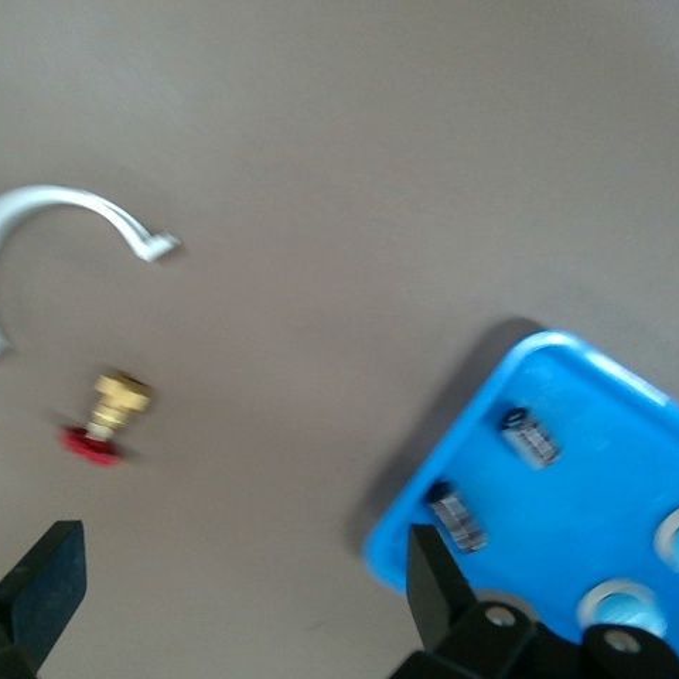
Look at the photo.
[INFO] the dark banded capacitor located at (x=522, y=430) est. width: 3.0 cm.
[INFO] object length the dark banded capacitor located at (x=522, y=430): 5.5 cm.
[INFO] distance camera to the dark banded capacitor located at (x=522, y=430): 44.8 cm.
